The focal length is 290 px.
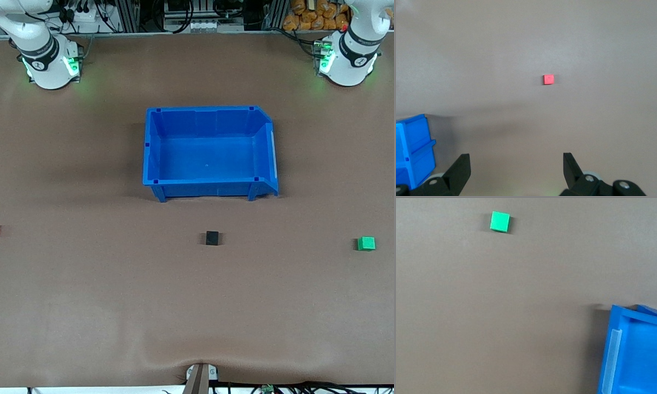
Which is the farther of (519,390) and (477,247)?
(519,390)

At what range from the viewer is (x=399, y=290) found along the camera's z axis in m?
0.627

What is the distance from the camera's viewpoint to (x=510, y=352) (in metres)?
0.655

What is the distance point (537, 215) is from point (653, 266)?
27.5 cm

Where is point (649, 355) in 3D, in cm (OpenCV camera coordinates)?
(28.2, 13.6, 66.5)

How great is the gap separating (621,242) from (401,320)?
0.518 meters

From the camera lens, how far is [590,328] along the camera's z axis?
655 mm

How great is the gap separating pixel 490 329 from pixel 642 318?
12.49 inches

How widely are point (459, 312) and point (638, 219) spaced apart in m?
0.436

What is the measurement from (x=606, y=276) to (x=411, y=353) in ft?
1.565

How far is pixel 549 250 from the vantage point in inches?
24.75

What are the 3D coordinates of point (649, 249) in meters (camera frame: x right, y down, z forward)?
(0.263, -0.100, 0.636)

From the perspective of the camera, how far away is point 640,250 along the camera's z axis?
2.084 feet

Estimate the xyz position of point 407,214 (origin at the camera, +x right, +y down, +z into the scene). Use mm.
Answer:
(-256, -176, 606)

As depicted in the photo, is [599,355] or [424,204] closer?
[424,204]

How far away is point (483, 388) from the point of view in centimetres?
66.5

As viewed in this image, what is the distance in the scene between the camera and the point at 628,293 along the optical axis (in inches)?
25.47

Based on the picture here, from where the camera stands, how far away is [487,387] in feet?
2.183

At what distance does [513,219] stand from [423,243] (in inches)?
7.96

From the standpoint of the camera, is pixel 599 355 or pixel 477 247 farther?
pixel 599 355

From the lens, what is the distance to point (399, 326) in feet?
2.094
